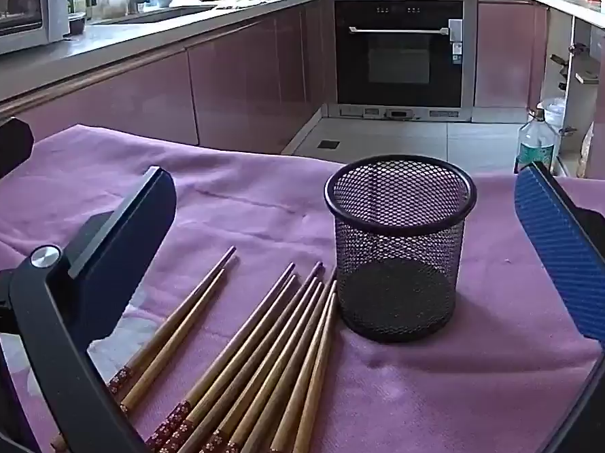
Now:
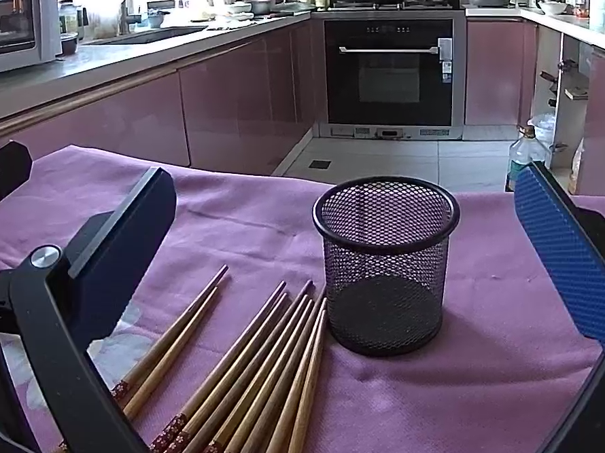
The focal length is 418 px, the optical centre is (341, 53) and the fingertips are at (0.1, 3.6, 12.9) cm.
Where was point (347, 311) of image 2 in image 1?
[358, 294]
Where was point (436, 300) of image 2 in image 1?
[449, 284]
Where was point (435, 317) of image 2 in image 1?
[448, 302]
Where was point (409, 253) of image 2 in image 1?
[422, 235]
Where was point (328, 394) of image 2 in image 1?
[337, 382]
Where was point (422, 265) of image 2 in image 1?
[437, 247]
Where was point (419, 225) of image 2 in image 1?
[434, 206]
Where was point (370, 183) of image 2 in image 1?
[383, 161]
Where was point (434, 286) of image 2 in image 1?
[447, 270]
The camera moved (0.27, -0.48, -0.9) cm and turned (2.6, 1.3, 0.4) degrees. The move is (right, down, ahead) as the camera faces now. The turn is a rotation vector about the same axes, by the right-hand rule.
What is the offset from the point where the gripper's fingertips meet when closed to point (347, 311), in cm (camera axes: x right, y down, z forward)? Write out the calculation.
In image 1: (358, 294)
Lens distortion: too large to triangulate
Estimated depth ≈ 21.5 cm
Right of the camera ≈ 0.4 cm
Down from the camera ≈ 15.4 cm
From the fingertips = (right, down, depth) - fingertips = (0.4, 15.4, 21.5) - (0.1, 3.6, 12.9) = (0.3, 11.8, 8.6) cm
Would the fingertips close on that exact spot? no
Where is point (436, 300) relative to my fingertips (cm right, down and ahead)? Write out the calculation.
In image 1: (449, 284)
Lens distortion: too large to triangulate
Estimated depth ≈ 21.5 cm
Right of the camera ≈ 5.7 cm
Down from the camera ≈ 14.8 cm
From the fingertips = (right, down, depth) - fingertips = (5.7, 14.8, 21.5) - (0.1, 3.6, 12.9) = (5.6, 11.2, 8.6) cm
Would the fingertips close on that exact spot? no
